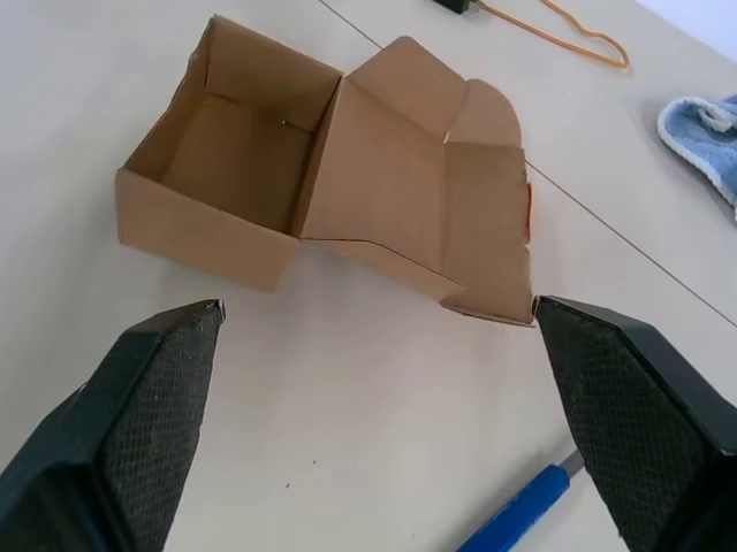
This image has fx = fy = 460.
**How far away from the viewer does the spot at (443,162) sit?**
~0.334 m

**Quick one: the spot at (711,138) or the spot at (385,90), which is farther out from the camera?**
the spot at (711,138)

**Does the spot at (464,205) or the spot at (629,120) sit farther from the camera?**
the spot at (629,120)

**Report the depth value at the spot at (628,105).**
~0.463 m

